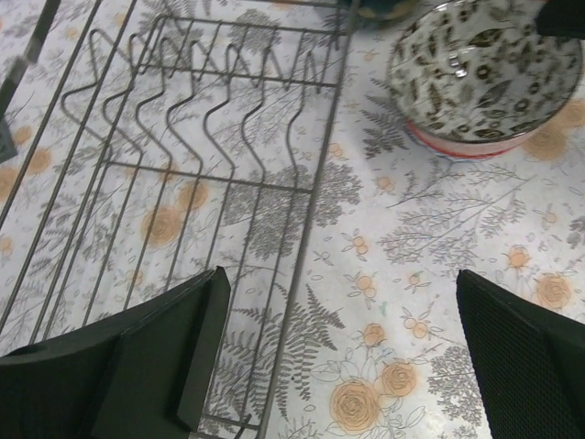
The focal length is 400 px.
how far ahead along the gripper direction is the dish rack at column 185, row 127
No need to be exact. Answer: 10 in
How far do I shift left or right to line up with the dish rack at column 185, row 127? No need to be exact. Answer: left 6 in
